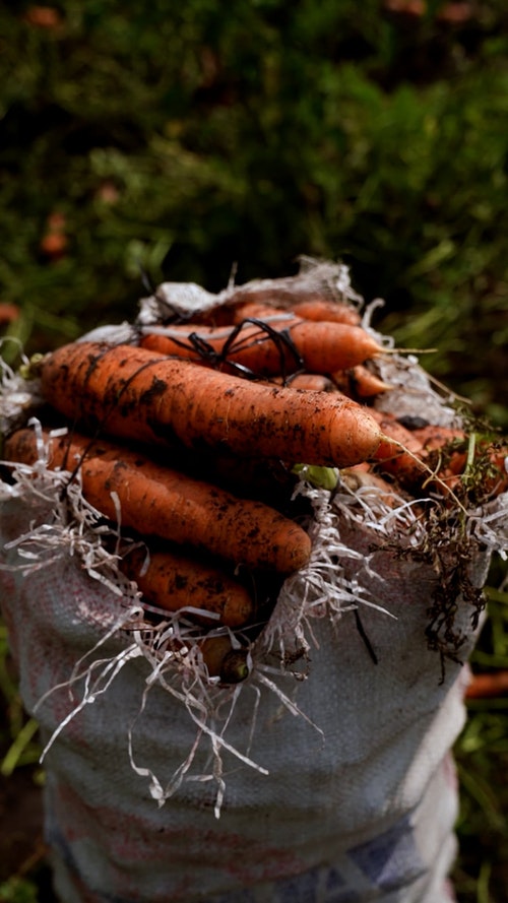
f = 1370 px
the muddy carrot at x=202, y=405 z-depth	72.6cm
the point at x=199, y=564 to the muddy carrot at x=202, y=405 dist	8.5cm
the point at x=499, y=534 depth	70.5cm
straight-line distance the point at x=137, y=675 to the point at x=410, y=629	15.1cm
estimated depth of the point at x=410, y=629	74.6cm
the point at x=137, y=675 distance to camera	74.8cm
